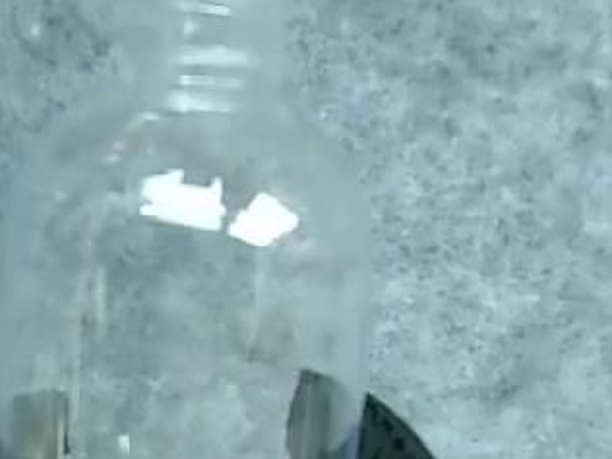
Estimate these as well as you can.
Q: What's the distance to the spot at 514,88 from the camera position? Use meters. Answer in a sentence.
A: The depth of the spot at 514,88 is 0.145 m.
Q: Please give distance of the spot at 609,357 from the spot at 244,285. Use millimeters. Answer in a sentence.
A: The distance of the spot at 609,357 from the spot at 244,285 is about 66 mm.
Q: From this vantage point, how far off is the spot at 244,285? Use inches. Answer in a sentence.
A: The spot at 244,285 has a depth from the camera of 5.2 in.
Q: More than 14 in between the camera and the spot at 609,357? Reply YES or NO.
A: NO.
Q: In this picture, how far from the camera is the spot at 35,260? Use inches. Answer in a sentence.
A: The z-distance from the camera to the spot at 35,260 is 5.0 in.
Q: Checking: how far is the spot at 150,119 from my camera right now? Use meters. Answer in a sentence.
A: The spot at 150,119 sits 0.127 m from the camera.
